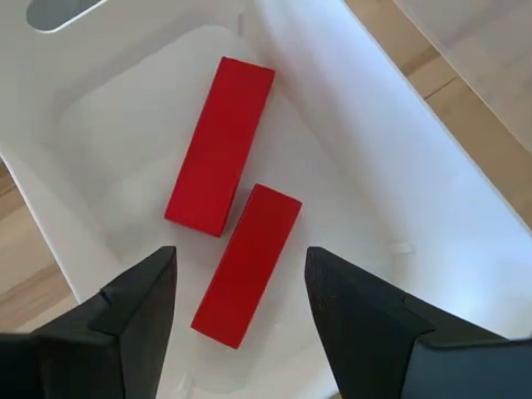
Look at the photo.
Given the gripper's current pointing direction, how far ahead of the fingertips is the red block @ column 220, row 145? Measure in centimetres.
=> 8.5 centimetres
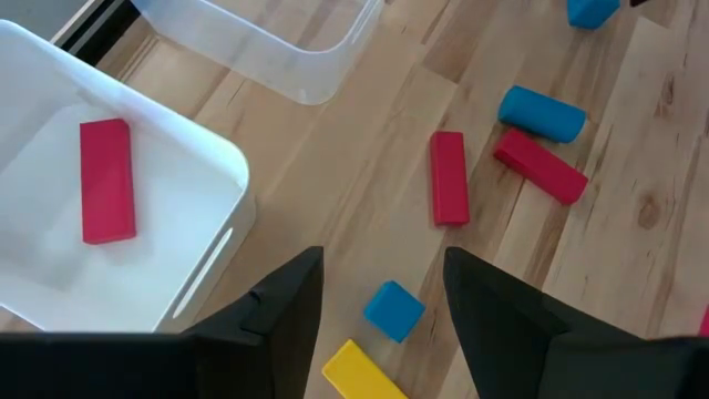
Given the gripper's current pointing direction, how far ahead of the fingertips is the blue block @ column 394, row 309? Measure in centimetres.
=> 10.6 centimetres
